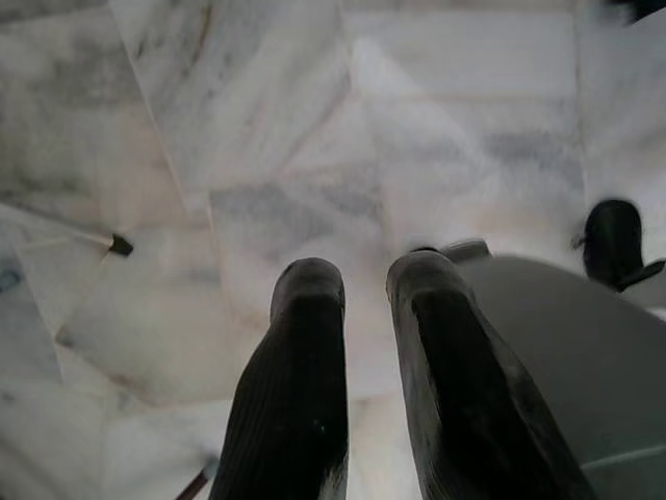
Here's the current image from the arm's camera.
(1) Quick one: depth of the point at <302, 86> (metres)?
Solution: 0.606 metres.
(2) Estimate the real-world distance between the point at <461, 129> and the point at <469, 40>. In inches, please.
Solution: 4.7 inches.
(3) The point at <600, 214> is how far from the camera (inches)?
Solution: 22.9 inches.
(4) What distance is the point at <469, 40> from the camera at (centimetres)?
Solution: 57.4 centimetres.
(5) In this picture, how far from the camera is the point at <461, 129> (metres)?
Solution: 0.591 metres.
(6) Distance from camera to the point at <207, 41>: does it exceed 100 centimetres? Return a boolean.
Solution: False
